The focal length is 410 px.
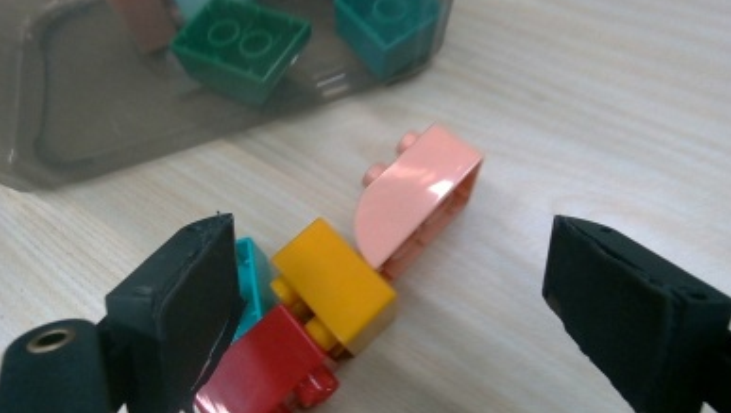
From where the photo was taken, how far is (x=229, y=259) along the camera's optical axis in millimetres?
87

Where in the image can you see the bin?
(70, 125)

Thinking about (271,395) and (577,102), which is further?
(577,102)

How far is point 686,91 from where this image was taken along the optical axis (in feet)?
0.55

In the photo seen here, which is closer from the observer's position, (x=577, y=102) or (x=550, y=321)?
(x=550, y=321)

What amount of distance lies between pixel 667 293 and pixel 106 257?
0.17 meters

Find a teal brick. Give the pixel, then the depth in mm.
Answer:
[255, 274], 121 mm

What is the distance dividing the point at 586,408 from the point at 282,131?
14.4 centimetres

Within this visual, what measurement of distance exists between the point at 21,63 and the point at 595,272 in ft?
0.87

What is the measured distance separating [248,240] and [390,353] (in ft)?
0.19

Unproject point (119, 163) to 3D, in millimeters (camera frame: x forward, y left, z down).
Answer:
(164, 100, -18)

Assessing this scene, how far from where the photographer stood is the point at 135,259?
0.497 feet

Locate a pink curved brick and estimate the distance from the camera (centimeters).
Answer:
(418, 195), 12.0 centimeters

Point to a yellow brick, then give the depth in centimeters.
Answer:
[333, 287], 10.9 centimeters

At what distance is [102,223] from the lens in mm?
159

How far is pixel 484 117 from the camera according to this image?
0.550ft

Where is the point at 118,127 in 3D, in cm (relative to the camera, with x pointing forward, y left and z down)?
(17.6, 10.8, -3.5)

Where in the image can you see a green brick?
(240, 46)

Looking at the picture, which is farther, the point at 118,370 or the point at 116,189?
the point at 116,189

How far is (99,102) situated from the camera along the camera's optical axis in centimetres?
18.4

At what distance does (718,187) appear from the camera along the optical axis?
148 millimetres

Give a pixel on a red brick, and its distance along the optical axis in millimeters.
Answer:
(261, 374), 101 millimeters

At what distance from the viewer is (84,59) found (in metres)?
0.20
